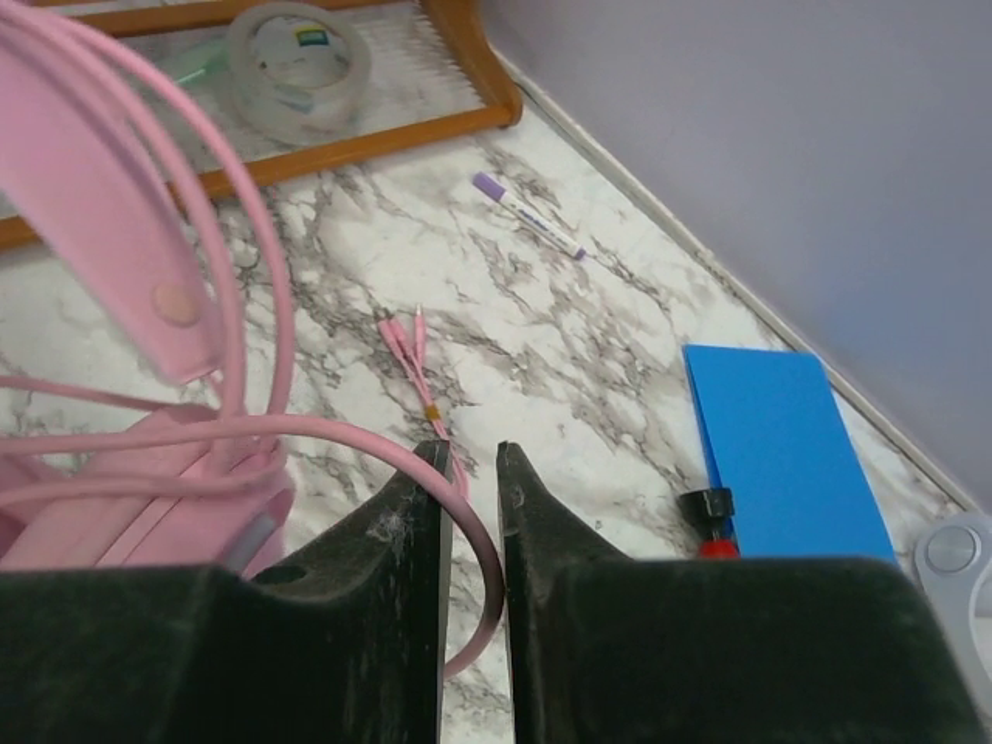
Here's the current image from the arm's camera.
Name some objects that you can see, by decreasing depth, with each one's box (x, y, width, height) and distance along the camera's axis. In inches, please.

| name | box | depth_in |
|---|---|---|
| brown wooden tray | [0, 0, 522, 251] | 23.3 |
| purple and white marker | [473, 172, 114, 88] | 22.1 |
| gray plastic wrench | [914, 513, 78, 205] | 20.3 |
| clear tape roll | [226, 2, 146, 144] | 18.1 |

